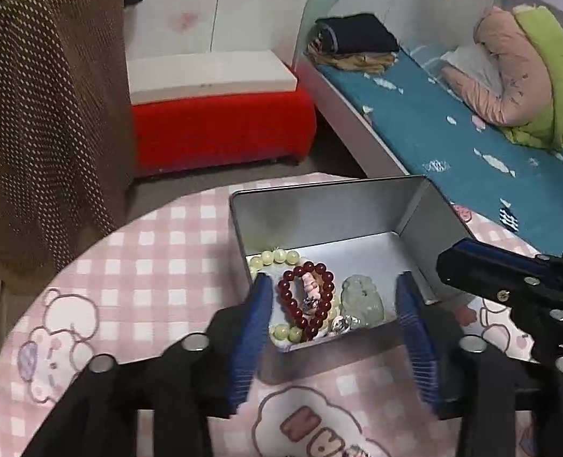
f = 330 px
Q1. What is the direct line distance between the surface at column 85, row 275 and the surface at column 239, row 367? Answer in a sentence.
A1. Taking depth into account, the surface at column 85, row 275 and the surface at column 239, row 367 are 7.3 inches apart.

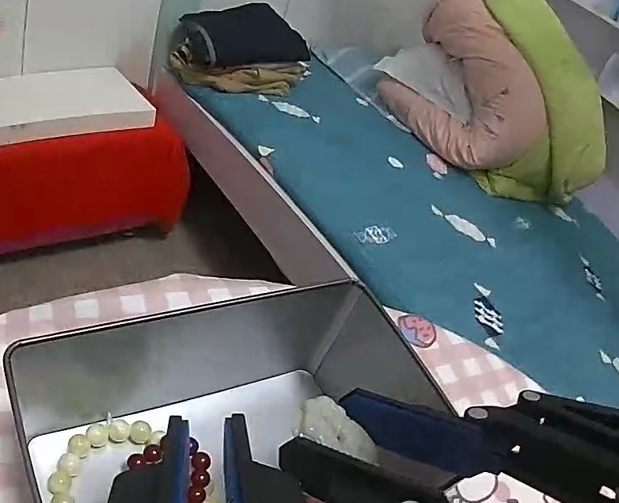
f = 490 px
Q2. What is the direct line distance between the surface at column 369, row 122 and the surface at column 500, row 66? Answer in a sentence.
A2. Taking depth into account, the surface at column 369, row 122 and the surface at column 500, row 66 are 16.6 inches apart.

